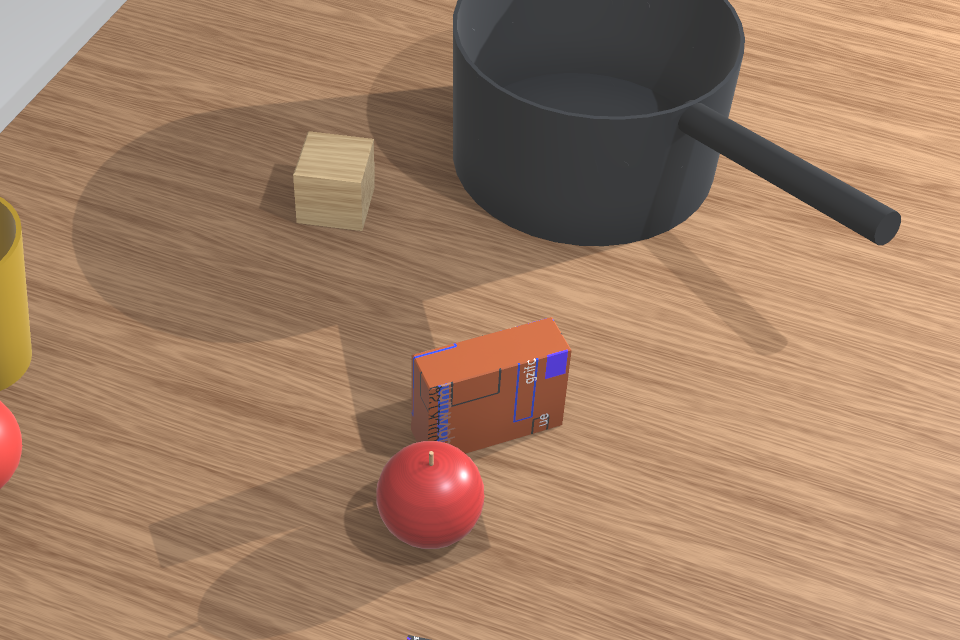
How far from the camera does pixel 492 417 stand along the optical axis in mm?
880

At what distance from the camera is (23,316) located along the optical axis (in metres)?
0.895

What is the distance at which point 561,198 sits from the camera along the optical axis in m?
0.995

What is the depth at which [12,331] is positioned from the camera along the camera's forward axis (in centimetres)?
88.8

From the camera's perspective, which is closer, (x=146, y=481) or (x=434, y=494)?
(x=434, y=494)

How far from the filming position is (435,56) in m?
1.167

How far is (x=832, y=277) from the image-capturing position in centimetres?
101.3

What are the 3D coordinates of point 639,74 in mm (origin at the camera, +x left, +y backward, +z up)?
(-123, -1139, 190)

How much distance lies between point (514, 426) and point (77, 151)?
0.406 metres

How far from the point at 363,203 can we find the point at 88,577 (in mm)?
324

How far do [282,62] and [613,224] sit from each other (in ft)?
1.035

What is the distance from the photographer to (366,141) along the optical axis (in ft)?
3.350

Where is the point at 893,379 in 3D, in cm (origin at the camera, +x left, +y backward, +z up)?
(-26.7, -95.1, -3.8)

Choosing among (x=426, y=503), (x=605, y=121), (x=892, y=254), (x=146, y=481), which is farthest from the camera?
(x=892, y=254)

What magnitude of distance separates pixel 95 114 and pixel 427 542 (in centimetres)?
47.2

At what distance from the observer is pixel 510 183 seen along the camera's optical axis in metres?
1.006

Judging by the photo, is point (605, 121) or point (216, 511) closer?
point (216, 511)
